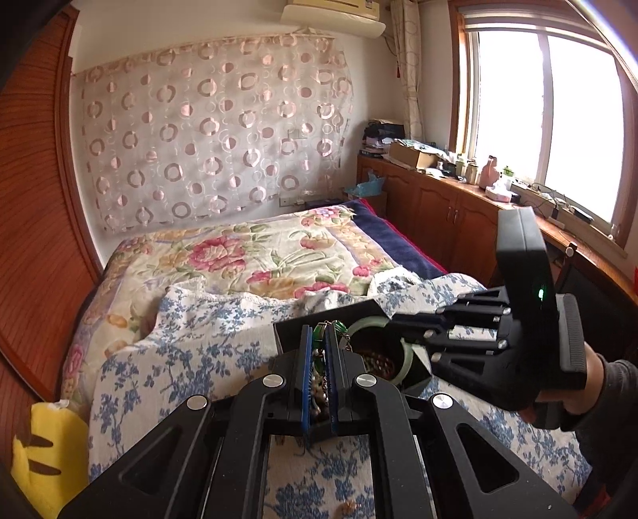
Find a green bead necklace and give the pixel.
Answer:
[319,339]

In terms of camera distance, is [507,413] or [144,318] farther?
[144,318]

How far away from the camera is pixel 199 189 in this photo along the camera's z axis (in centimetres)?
170.6

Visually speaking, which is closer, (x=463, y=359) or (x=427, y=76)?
(x=463, y=359)

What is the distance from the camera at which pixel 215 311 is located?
703mm

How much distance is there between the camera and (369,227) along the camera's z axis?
1264 mm

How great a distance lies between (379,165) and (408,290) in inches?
69.66

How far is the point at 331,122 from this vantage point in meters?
1.806

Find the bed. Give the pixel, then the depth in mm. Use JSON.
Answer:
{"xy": [223, 351], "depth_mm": 292}

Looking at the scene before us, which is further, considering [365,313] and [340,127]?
[340,127]

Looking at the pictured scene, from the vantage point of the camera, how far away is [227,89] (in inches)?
53.73

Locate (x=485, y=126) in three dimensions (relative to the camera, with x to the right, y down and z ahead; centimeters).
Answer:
(130.6, -113.7, 133.6)

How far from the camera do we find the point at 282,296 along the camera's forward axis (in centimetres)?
80.2

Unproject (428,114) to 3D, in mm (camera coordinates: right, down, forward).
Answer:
(939, -1350, 1639)

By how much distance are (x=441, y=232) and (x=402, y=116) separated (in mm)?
1224

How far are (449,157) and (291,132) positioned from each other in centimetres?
125.8

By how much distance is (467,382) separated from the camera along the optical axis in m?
0.126

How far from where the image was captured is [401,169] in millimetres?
1651

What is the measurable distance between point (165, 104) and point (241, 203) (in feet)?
3.534
